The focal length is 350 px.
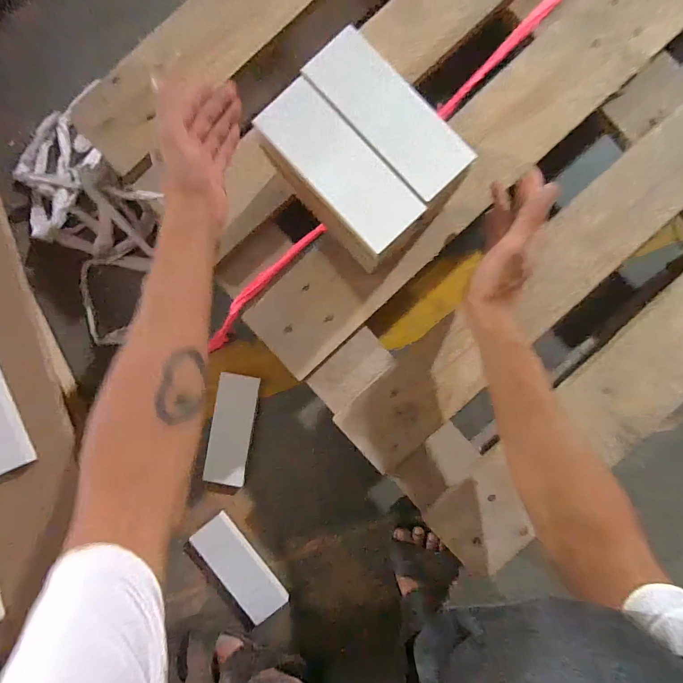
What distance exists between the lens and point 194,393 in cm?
31.4

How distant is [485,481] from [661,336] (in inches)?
11.37

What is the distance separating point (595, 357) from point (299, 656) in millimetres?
611

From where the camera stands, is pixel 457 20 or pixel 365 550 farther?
pixel 365 550

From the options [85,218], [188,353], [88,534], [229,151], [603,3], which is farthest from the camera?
[85,218]

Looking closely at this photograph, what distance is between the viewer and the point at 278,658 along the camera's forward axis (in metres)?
0.55

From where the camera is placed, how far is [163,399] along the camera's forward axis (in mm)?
291

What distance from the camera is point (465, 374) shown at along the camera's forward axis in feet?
1.49

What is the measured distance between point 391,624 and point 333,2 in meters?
0.89

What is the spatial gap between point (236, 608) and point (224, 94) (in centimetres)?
72.3

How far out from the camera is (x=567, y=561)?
0.32 m

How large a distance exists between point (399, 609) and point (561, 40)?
0.81m

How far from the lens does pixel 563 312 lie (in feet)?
1.49

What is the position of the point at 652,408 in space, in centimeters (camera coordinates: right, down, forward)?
(39.3, 8.5, 44.8)

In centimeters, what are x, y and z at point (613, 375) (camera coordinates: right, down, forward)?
(34.4, 4.3, 44.9)

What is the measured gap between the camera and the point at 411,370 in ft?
1.48

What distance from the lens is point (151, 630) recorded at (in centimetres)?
20.3

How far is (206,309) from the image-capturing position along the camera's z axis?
1.094 ft

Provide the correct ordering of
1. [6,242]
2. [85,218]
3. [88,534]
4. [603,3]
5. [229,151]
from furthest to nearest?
[85,218] → [6,242] → [603,3] → [229,151] → [88,534]

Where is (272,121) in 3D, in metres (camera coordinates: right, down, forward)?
(-0.066, -0.209, 0.337)

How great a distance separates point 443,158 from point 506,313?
0.16 metres

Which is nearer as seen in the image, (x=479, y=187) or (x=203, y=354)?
(x=203, y=354)

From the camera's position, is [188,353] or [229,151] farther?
[229,151]
